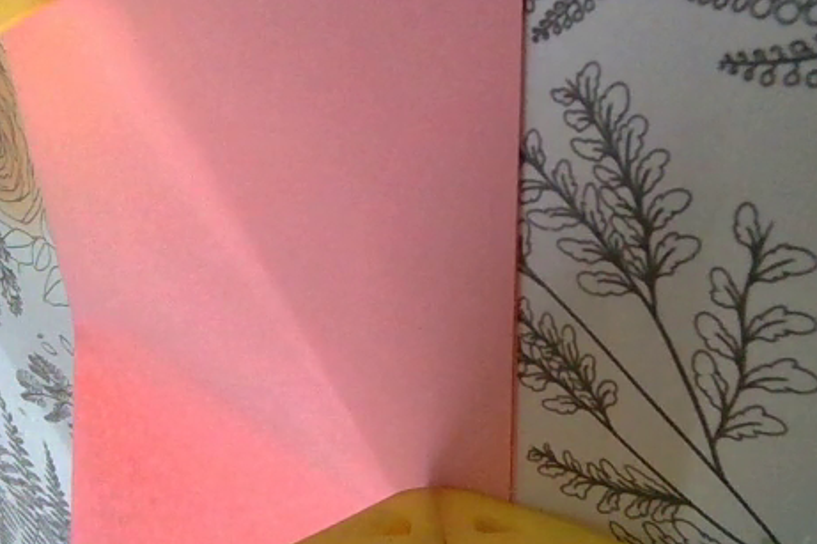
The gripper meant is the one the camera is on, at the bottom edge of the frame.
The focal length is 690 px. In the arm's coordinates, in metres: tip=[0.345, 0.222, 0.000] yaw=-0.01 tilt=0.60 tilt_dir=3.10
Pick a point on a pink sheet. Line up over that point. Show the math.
Pink sheet: at (268, 82)
Spot straight below the gripper: (449, 521)
Error right in the picture ≈ -0.025 m
Error up in the picture ≈ 0.057 m
Picture right, in the arm's axes = (cos(yaw), sin(yaw)) = (cos(-0.01), sin(-0.01)) = (1.000, -0.010)
Picture up, in the arm's axes = (-sin(yaw), cos(yaw)) = (0.010, 1.000)
Move = error right × picture right + error up × picture up = -0.025 × (1.000, -0.010) + 0.057 × (0.010, 1.000) = (-0.024, 0.057) m
Goal = tip + move = (0.345, 0.222) + (-0.024, 0.057) = (0.321, 0.279) m
Length of the move = √((-0.024)² + 0.057²) = 0.062 m
Lined up before moving (within 0.02 m)? 0.062 ≥ 0.02, so no
